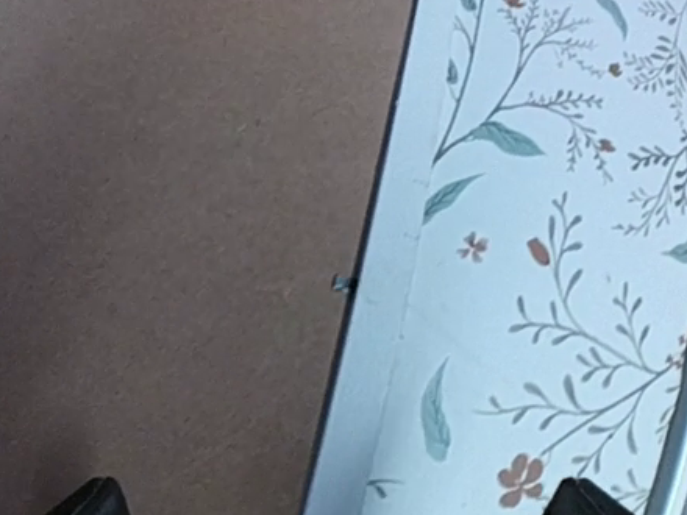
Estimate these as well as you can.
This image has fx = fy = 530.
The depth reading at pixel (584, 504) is 3.2in.
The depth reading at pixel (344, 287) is 6.5in.
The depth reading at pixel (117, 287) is 6.1in.
